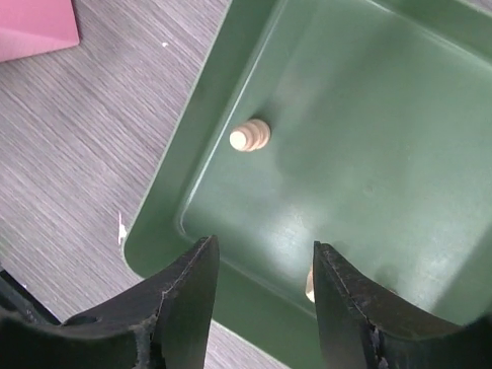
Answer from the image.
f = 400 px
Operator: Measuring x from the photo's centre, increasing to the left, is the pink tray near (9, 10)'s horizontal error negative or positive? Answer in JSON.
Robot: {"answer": "positive"}
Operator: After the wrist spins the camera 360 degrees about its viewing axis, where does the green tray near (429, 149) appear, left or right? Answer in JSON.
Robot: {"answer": "right"}
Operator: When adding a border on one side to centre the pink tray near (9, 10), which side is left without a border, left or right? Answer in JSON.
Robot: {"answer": "right"}
